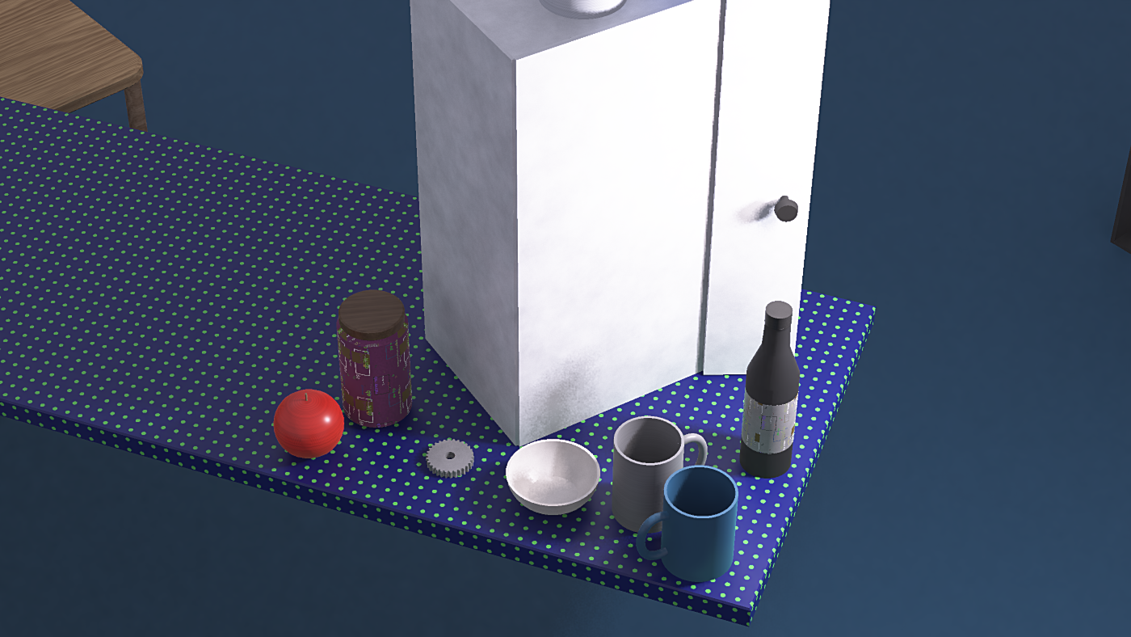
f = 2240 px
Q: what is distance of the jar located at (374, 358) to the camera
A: 2.55 m
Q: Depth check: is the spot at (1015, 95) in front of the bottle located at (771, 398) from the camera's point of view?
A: No
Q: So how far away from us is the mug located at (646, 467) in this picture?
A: 2.44 m
